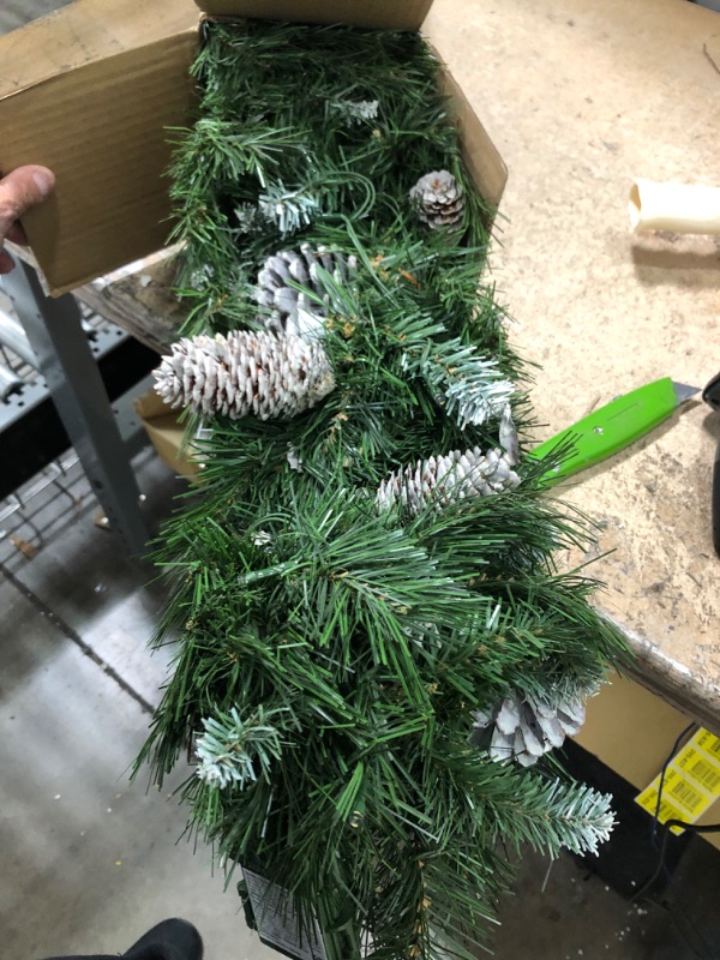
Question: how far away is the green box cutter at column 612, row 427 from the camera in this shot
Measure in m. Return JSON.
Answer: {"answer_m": 0.859}

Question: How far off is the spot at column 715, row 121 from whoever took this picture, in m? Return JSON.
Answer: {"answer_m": 1.070}

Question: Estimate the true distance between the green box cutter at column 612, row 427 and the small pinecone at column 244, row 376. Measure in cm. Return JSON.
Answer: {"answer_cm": 30.4}

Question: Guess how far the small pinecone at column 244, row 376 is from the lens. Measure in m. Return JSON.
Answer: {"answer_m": 0.703}

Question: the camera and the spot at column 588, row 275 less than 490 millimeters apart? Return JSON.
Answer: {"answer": false}

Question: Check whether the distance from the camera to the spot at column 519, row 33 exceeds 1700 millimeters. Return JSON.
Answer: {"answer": false}

